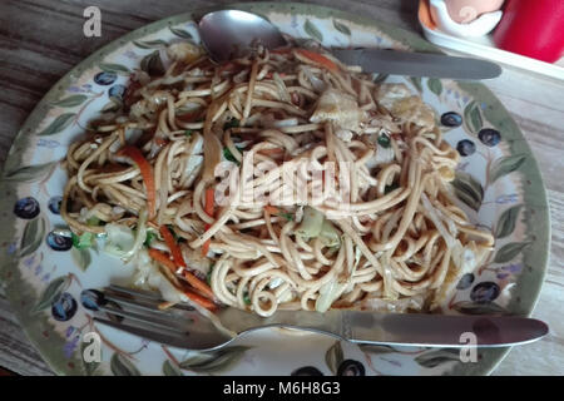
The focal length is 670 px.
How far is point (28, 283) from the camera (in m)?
0.34
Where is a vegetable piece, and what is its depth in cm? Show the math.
Pixel: (144, 174)
Opposite edges: (130, 145), (156, 212)
Apparent size = sqrt((156 - 130)^2 + (212 - 145)^2) = 72 px
Physical size ≈ 4.0 cm
Distance from the camera = focal length * physical size / apparent size = 670 * 4.0 / 72 = 37.2 cm
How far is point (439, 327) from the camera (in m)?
0.34
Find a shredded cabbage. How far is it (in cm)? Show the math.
Pixel: (125, 238)
Opposite edges: (107, 252), (146, 222)
Apparent size = sqrt((146 - 107)^2 + (252 - 222)^2) = 49 px
Physical size ≈ 2.7 cm
Distance from the camera = focal length * physical size / apparent size = 670 * 2.7 / 49 = 36.9 cm
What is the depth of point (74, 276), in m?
0.35
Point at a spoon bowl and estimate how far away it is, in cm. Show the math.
Pixel: (236, 34)
Opposite edges: (199, 34), (281, 34)
Apparent size = 281 - 199 = 82 px
Physical size ≈ 5.5 cm
Distance from the camera = focal length * physical size / apparent size = 670 * 5.5 / 82 = 44.9 cm
